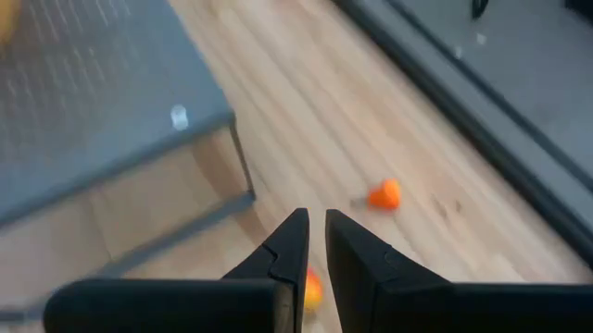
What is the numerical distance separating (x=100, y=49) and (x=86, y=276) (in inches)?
8.15

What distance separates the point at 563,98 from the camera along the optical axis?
1447mm

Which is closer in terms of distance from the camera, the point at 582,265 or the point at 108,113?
the point at 108,113

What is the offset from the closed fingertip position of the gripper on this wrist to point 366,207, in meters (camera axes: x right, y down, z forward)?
(0.065, 0.022, 0.203)

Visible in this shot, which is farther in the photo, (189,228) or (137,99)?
(189,228)

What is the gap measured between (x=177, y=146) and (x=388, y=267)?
14.3cm

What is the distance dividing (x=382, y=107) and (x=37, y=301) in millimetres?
400

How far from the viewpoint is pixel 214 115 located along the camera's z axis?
0.173 metres

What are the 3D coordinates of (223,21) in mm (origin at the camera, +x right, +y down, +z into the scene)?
(-98, -207, 420)

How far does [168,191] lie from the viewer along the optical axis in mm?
313

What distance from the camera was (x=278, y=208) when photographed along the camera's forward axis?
309 mm

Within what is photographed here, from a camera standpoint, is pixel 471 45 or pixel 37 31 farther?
pixel 471 45

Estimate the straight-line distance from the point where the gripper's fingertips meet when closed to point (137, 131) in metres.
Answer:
0.120

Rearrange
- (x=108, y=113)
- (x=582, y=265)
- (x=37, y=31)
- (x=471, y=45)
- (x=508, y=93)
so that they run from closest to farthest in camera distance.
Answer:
(x=108, y=113)
(x=37, y=31)
(x=582, y=265)
(x=508, y=93)
(x=471, y=45)

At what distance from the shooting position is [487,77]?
1.494 meters

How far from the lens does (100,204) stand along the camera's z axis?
304mm

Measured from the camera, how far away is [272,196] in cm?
31.4

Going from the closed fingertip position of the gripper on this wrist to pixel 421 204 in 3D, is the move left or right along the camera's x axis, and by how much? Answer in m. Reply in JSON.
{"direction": "right", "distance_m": 0.123}

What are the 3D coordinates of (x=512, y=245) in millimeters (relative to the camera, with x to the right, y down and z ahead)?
(220, 77, 300)

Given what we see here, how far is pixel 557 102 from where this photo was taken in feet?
4.709

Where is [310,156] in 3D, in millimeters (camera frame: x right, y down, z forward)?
(19, -13, 335)

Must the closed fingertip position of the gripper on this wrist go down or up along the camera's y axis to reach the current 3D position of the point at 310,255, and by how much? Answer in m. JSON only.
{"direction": "down", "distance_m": 0.066}

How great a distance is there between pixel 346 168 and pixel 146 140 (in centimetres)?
21.6

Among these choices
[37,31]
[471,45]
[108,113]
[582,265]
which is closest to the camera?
[108,113]

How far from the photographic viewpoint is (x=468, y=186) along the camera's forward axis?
326 mm

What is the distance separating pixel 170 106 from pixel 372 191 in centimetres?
22.1
